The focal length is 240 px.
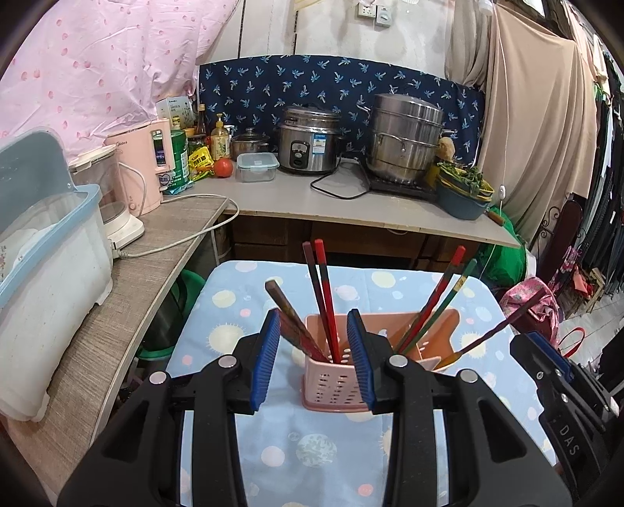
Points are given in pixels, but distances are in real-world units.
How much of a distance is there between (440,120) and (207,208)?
33.04 inches

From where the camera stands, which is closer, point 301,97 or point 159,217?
point 159,217

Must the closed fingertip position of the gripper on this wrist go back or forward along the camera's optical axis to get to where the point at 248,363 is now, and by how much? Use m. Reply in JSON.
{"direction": "back", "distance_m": 0.051}

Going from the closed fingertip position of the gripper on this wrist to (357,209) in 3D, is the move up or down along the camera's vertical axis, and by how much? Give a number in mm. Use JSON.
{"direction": "up", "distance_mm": 167}

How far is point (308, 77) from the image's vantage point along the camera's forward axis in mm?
883

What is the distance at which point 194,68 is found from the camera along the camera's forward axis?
808 millimetres

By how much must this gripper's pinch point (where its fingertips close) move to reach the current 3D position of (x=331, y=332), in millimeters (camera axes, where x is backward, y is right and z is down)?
(-111, 20, 48)

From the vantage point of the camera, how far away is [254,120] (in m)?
1.046

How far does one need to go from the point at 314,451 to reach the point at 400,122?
0.887m

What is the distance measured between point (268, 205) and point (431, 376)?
658mm

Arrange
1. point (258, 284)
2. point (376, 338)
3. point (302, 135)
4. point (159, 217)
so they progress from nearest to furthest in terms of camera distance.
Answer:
point (376, 338) < point (258, 284) < point (159, 217) < point (302, 135)

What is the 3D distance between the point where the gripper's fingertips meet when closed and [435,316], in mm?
171

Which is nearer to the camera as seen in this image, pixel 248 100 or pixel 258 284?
pixel 258 284

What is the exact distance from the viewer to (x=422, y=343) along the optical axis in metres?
0.292

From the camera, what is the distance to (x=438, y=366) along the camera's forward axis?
0.240m

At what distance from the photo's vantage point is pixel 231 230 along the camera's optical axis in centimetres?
82.6

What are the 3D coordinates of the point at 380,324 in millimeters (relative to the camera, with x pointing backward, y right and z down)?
(-261, 79, 83)

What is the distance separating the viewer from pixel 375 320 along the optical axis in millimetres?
256

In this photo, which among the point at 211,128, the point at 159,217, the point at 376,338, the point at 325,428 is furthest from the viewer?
the point at 211,128

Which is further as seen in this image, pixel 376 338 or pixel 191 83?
pixel 191 83

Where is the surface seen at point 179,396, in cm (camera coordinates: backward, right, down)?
(-6.1, -4.5, 4.9)

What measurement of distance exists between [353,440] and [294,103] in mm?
1208

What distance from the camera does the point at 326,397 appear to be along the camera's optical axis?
253 millimetres

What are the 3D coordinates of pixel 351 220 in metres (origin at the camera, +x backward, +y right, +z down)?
(-0.660, 0.109, -0.091)

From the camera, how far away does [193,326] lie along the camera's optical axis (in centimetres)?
37.6

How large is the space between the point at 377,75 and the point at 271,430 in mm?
1265

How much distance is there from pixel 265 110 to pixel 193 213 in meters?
0.742
